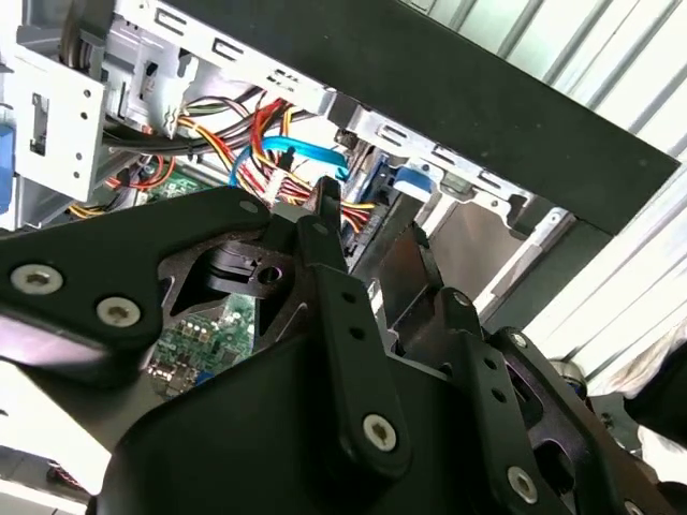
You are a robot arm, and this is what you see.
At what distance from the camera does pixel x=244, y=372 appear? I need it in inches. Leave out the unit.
2.8
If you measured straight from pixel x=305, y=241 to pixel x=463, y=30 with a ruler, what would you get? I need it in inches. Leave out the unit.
10.3
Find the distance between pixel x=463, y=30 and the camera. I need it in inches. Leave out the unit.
11.7
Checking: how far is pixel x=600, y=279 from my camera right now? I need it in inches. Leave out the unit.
15.6
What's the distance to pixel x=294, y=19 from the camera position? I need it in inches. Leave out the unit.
5.8
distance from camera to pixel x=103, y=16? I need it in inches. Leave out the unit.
6.1
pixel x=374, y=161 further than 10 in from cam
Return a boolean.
false
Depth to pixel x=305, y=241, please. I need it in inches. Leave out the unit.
4.2
